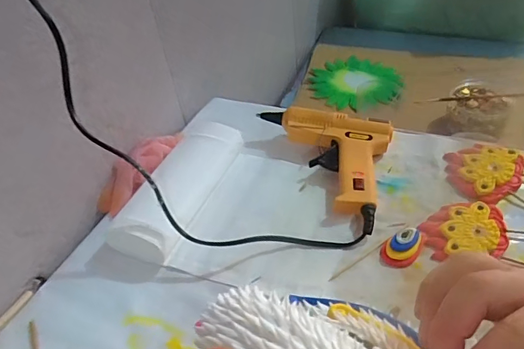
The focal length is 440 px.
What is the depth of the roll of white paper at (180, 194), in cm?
42.3
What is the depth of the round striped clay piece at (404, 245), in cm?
38.2
